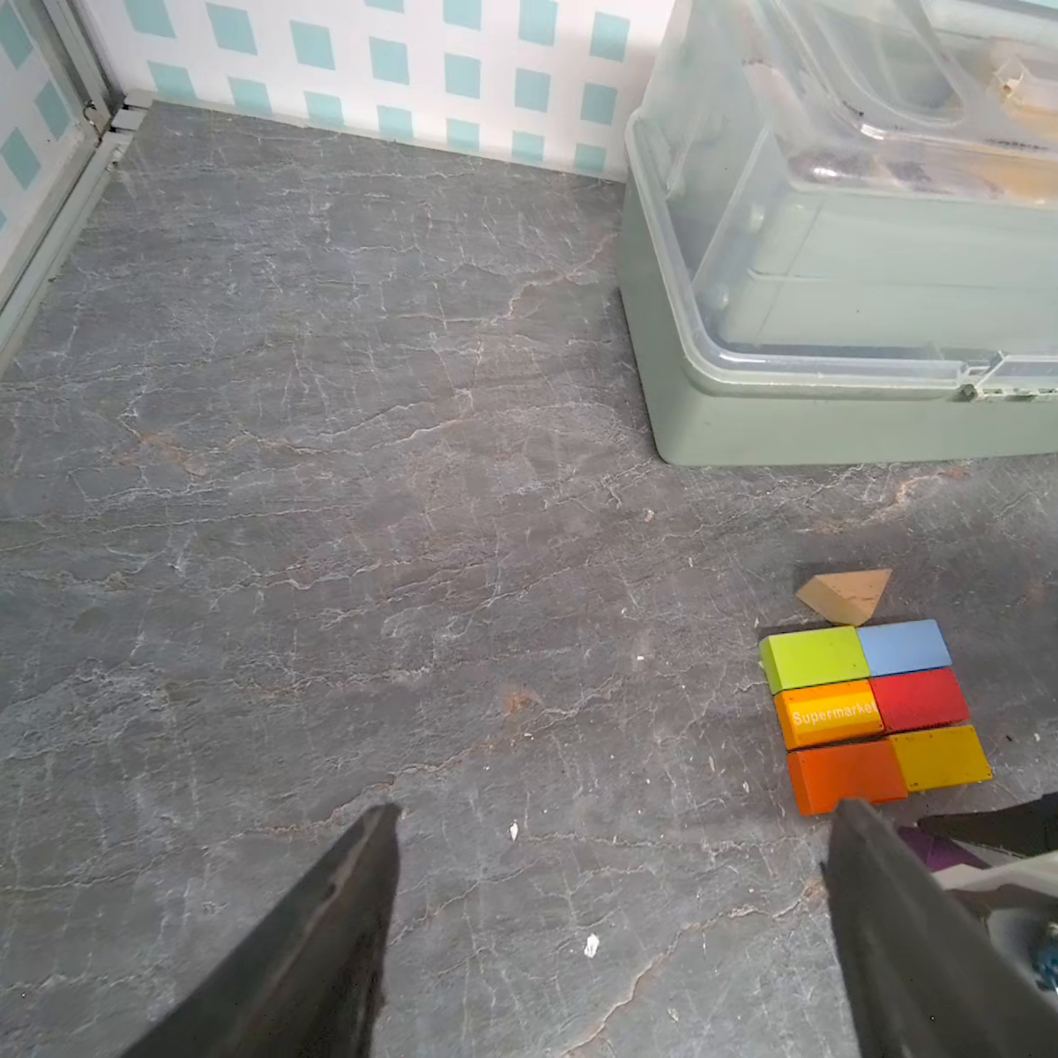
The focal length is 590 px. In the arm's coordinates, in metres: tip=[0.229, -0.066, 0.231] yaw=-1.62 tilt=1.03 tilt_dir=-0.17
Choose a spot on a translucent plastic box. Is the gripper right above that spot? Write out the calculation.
Translucent plastic box: pixel (999, 200)
Spot straight below the gripper: (519, 882)
Error right in the picture ≈ 0.189 m
Error up in the picture ≈ 0.251 m
Picture right, in the arm's axes = (cos(yaw), sin(yaw)) = (cos(-1.62), sin(-1.62)) = (-0.049, -0.999)
Picture up, in the arm's axes = (-sin(yaw), cos(yaw)) = (0.999, -0.049)
Move = error right × picture right + error up × picture up = 0.189 × (-0.049, -0.999) + 0.251 × (0.999, -0.049) = (0.241, -0.201) m
Goal = tip + move = (0.229, -0.066) + (0.241, -0.201) = (0.470, -0.267) m
Length of the move = √(0.241² + (-0.201)²) = 0.314 m
Lined up (within 0.02 m)? 0.314 ≥ 0.02, so no
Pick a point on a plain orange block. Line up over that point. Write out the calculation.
Plain orange block: pixel (858, 769)
Spot straight below the gripper: (519, 882)
Error right in the picture ≈ 0.184 m
Error up in the picture ≈ 0.051 m
Picture right, in the arm's axes = (cos(yaw), sin(yaw)) = (cos(-1.62), sin(-1.62)) = (-0.049, -0.999)
Picture up, in the arm's axes = (-sin(yaw), cos(yaw)) = (0.999, -0.049)
Move = error right × picture right + error up × picture up = 0.184 × (-0.049, -0.999) + 0.051 × (0.999, -0.049) = (0.042, -0.186) m
Goal = tip + move = (0.229, -0.066) + (0.042, -0.186) = (0.271, -0.252) m
Length of the move = √(0.042² + (-0.186)²) = 0.191 m
Lined up already (within 0.02 m)? 0.191 ≥ 0.02, so no
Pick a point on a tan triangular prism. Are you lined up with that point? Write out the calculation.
Tan triangular prism: pixel (840, 597)
Spot straight below the gripper: (519, 882)
Error right in the picture ≈ 0.183 m
Error up in the picture ≈ 0.140 m
Picture right, in the arm's axes = (cos(yaw), sin(yaw)) = (cos(-1.62), sin(-1.62)) = (-0.049, -0.999)
Picture up, in the arm's axes = (-sin(yaw), cos(yaw)) = (0.999, -0.049)
Move = error right × picture right + error up × picture up = 0.183 × (-0.049, -0.999) + 0.140 × (0.999, -0.049) = (0.131, -0.190) m
Goal = tip + move = (0.229, -0.066) + (0.131, -0.190) = (0.360, -0.256) m
Length of the move = √(0.131² + (-0.190)²) = 0.231 m
Lined up (within 0.02 m)? 0.231 ≥ 0.02, so no
